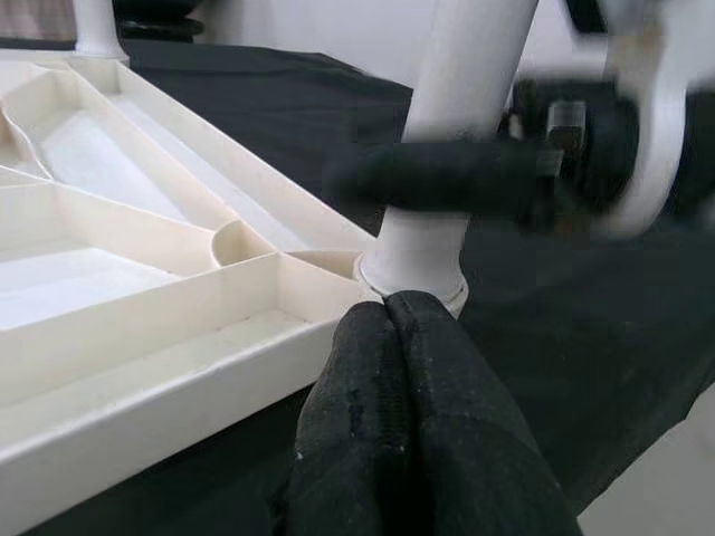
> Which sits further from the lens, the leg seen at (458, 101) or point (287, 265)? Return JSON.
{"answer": "point (287, 265)"}
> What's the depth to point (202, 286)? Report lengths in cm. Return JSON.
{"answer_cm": 18}
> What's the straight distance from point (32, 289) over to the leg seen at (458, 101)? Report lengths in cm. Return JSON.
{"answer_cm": 20}
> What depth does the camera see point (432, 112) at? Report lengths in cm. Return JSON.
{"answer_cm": 16}
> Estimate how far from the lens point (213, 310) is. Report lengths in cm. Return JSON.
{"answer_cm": 19}
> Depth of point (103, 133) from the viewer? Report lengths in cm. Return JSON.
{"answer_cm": 35}
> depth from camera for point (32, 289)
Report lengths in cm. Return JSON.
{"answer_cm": 21}
